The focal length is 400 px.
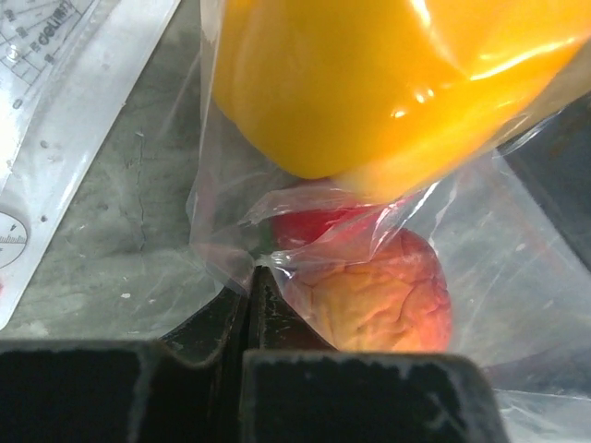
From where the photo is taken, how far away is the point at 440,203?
0.660ft

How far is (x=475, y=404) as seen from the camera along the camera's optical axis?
3.2 centimetres

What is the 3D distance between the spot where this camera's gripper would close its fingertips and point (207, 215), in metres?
0.028

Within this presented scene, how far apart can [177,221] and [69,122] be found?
0.050 metres

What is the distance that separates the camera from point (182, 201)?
0.461 ft

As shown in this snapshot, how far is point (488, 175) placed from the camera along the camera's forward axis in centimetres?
20.4

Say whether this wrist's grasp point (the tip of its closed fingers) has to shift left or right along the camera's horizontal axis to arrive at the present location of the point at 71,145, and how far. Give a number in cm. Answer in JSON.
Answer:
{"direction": "left", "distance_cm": 5.1}

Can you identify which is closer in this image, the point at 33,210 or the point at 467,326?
the point at 33,210

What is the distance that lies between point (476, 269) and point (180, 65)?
0.212 metres

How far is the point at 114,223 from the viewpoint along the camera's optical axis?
0.439ft

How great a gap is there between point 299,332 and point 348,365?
52 millimetres

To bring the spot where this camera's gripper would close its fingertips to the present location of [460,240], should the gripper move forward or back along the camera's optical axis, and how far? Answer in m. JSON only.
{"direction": "forward", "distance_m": 0.077}

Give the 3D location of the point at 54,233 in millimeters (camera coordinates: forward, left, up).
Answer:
(125, 79, -4)

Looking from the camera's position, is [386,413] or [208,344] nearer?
[386,413]

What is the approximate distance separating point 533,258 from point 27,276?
286 millimetres

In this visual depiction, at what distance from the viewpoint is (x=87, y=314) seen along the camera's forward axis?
0.151 metres

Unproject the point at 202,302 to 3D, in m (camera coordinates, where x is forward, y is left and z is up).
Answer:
(0.173, 0.041, -0.035)

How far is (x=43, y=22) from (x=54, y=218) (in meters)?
0.058

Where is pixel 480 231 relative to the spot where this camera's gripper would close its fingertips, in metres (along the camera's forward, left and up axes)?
(0.080, -0.118, 0.013)

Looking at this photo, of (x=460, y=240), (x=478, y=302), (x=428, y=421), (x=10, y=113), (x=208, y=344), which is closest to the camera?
(x=428, y=421)

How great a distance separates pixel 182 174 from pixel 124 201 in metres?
0.021

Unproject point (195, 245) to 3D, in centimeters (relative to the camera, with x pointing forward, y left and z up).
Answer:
(15.4, 3.9, -0.9)

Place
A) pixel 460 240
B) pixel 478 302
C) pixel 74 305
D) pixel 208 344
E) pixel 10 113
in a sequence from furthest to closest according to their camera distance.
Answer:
pixel 478 302 > pixel 460 240 > pixel 74 305 > pixel 10 113 > pixel 208 344

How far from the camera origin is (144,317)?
0.538ft

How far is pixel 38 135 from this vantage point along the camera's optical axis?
0.351 ft

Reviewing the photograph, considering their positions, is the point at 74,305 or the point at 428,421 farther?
the point at 74,305

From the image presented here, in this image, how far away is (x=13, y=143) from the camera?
0.346 ft
